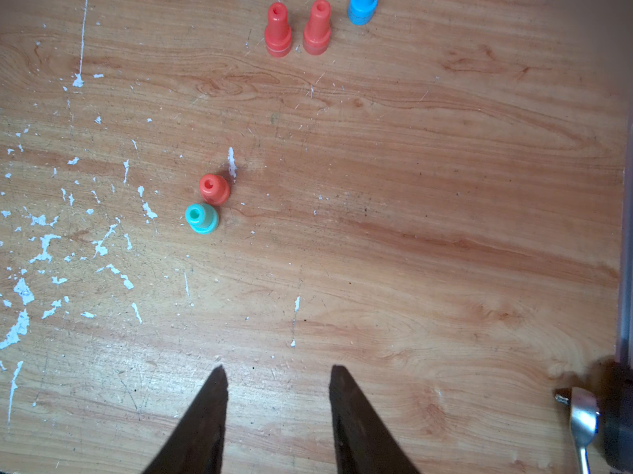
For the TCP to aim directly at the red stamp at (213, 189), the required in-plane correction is 0.057m left and 0.018m up.
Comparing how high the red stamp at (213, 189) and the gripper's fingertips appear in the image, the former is higher.
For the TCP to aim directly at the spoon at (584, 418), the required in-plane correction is 0.249m right and 0.139m down.
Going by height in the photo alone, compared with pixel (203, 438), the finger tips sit higher.
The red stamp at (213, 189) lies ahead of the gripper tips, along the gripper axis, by 0.150m.
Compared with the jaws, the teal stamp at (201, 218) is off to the left.
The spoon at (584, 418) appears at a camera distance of 0.219m.
